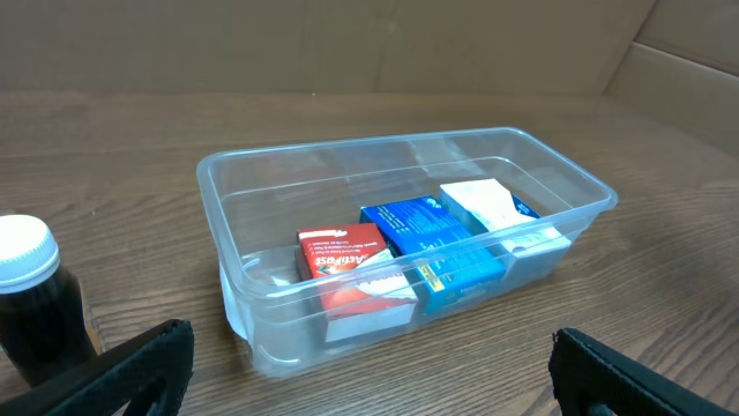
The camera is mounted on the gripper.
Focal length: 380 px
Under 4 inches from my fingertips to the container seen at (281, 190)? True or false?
False.

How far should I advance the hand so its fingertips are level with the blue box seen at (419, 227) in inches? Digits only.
8.7

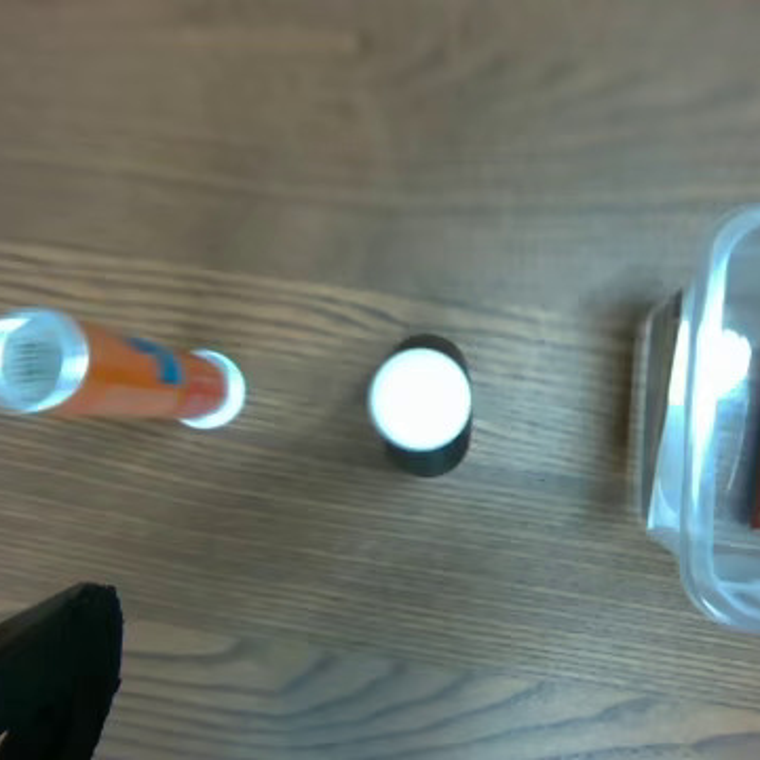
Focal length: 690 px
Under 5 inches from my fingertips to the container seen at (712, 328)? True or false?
False.

